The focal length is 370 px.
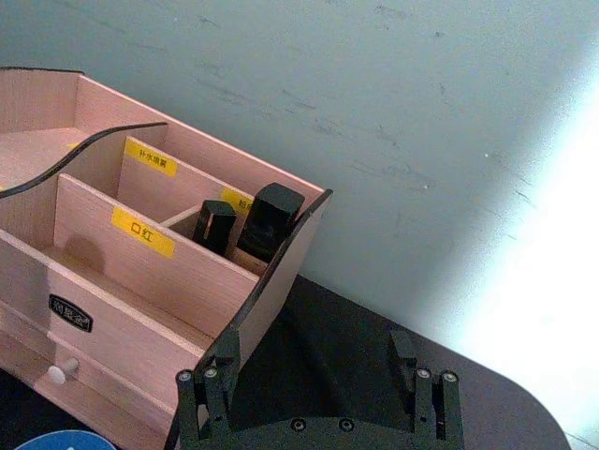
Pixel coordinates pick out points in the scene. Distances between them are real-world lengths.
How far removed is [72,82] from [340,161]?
0.274 m

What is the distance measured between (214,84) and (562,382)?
50.3 cm

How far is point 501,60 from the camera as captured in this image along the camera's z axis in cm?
32.1

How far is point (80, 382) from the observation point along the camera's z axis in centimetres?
23.2

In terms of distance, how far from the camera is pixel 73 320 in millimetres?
203

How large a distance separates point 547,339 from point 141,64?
54.2 centimetres

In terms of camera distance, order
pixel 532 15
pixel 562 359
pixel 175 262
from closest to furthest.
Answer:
pixel 175 262
pixel 532 15
pixel 562 359

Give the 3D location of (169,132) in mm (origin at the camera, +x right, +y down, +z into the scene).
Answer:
(-118, -85, 340)

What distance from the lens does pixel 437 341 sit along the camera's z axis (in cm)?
42.9

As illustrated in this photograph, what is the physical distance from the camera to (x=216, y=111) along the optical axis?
16.26 inches

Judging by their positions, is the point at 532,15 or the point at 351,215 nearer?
the point at 532,15

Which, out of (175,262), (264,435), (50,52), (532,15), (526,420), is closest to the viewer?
(264,435)

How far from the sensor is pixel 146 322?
18.8 centimetres

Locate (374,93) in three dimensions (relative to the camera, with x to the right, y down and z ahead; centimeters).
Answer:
(7.6, -12.9, 35.9)

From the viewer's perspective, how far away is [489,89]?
0.331m

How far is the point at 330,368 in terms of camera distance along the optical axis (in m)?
0.324

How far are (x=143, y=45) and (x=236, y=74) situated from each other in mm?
117

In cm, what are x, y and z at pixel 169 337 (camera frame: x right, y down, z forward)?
(-6.4, 5.7, 18.4)

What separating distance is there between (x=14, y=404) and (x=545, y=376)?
485 mm

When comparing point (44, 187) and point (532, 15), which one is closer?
point (44, 187)

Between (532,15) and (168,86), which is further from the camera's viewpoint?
(168,86)

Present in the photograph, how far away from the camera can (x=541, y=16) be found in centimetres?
30.3

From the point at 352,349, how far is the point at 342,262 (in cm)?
10.8
